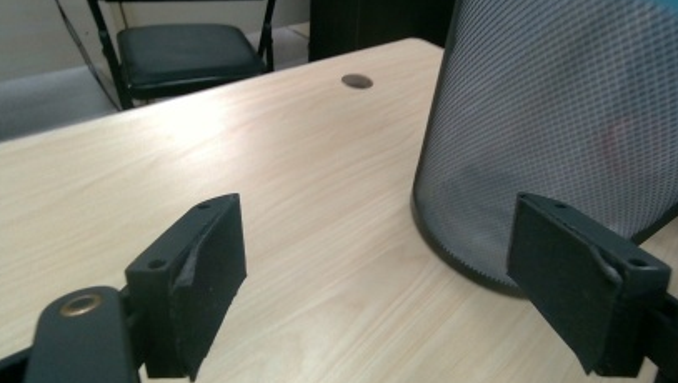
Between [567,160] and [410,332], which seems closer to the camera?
[567,160]

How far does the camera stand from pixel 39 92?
136.9cm

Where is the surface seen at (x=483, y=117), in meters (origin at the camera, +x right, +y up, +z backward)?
(0.095, 0.049, -0.237)

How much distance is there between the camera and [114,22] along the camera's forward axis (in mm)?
1326

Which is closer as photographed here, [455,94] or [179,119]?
[455,94]

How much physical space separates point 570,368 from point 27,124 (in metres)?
1.784

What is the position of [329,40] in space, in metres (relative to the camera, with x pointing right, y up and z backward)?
(-0.047, 0.708, -1.693)

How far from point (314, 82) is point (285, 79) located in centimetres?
4.2

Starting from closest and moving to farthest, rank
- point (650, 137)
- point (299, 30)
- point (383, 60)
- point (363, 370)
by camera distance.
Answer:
point (650, 137)
point (363, 370)
point (383, 60)
point (299, 30)

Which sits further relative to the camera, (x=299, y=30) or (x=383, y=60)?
(x=299, y=30)

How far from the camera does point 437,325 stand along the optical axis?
0.276 metres

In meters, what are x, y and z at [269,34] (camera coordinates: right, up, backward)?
(-0.215, 0.484, -1.108)

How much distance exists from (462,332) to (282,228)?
17.2 centimetres

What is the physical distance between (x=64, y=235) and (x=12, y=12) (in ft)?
4.150

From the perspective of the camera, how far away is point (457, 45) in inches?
9.78

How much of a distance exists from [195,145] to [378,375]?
0.986 feet

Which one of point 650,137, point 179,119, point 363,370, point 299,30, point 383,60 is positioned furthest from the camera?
point 299,30

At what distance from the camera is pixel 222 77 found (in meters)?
1.049

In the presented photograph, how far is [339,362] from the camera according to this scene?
24.8 cm

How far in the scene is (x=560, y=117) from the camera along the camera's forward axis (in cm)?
20.0

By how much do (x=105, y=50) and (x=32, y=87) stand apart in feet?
2.253

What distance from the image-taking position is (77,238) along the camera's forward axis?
297mm

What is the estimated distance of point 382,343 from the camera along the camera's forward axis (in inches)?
10.28
